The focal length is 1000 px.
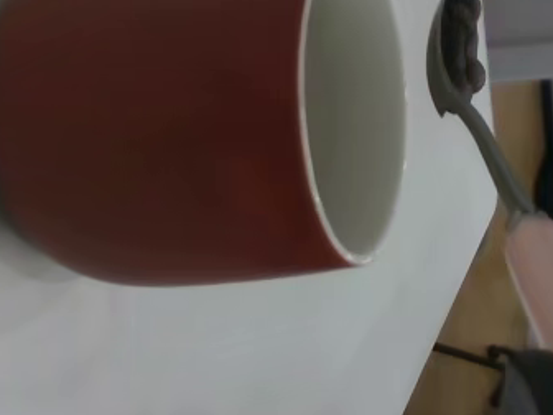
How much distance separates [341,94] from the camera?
0.29m

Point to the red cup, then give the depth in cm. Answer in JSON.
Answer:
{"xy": [167, 102], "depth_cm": 21.9}

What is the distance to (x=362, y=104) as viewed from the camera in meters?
0.28

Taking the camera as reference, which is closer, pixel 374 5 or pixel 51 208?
pixel 51 208

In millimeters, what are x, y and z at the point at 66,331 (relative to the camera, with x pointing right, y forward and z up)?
(-60, 286, -36)

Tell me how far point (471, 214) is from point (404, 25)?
0.21 metres

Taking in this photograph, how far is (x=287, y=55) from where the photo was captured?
21.1 centimetres

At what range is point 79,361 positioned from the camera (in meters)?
0.29

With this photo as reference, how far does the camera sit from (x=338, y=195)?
0.902 feet

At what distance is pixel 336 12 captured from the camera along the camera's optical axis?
0.27 meters

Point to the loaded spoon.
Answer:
[458, 53]

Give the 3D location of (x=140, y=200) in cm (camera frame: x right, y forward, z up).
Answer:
(-3.1, 22.8, 0.2)

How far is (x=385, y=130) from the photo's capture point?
0.921ft

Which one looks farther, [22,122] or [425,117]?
[425,117]

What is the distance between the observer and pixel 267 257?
230 mm

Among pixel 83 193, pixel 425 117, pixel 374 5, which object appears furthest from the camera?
pixel 425 117

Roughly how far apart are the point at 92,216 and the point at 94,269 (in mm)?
21

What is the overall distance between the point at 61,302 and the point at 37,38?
0.275ft

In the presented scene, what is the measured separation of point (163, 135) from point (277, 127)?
0.086 feet
